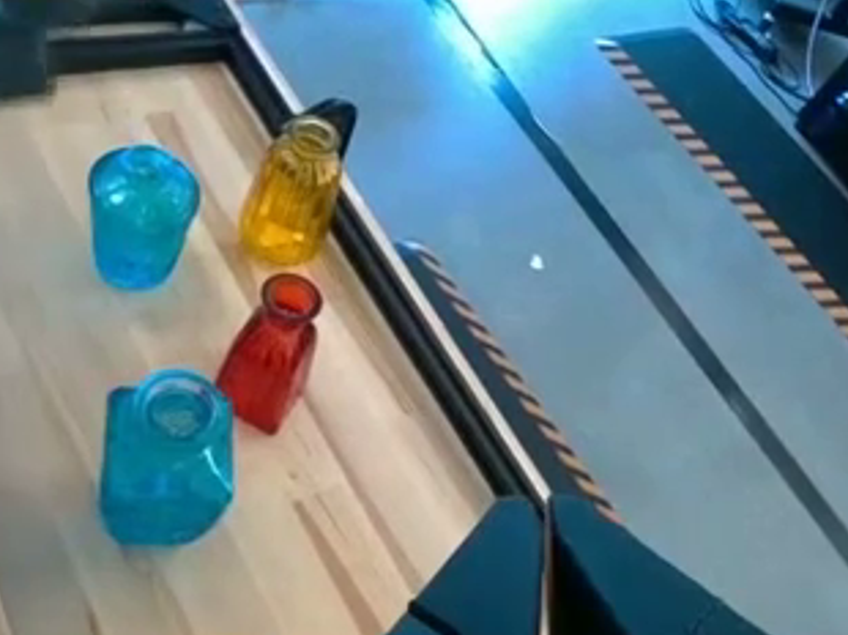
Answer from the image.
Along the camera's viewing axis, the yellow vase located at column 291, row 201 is 64 cm out.
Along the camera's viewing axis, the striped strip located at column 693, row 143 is 264 cm out.
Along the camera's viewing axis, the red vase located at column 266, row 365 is 56 cm out.
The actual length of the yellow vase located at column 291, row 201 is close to 11 cm.
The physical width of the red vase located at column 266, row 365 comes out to 4 cm.
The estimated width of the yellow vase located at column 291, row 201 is 6 cm.
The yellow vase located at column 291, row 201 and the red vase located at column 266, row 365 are 14 cm apart.
